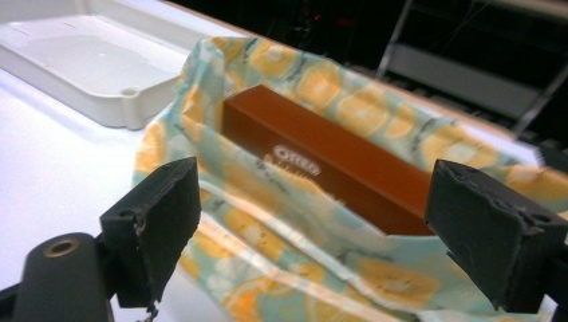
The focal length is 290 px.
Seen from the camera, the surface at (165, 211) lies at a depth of 2.8 inches.
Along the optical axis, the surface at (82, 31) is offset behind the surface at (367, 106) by 6.7 inches.
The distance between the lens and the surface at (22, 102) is 11.2 inches.
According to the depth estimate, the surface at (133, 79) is 13.7 inches from the camera.
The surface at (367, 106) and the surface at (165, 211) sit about 8.9 inches from each other.
